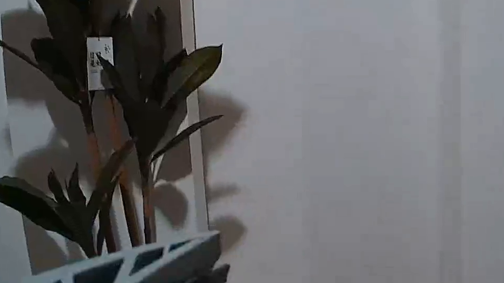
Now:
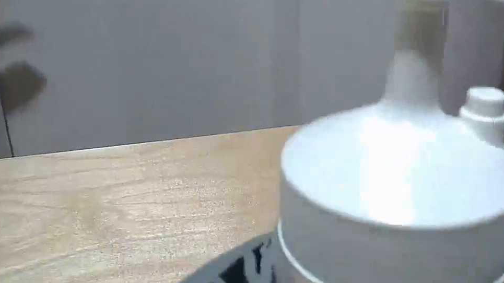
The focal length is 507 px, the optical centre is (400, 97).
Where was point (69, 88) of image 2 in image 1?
[268, 236]
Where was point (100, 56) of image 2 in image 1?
[292, 209]
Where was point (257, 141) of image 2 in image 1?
out of view
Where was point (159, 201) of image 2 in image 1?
out of view
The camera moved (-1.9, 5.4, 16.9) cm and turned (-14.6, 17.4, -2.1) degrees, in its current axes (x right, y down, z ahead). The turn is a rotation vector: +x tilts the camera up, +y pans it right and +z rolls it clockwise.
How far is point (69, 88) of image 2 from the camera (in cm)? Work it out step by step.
Same point in image 1: (268, 236)
Lens distortion: too large to triangulate
Estimated depth ≈ 136.5 cm
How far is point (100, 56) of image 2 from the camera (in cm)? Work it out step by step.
Same point in image 1: (292, 209)
Lens distortion: too large to triangulate
Estimated depth ≈ 138.0 cm
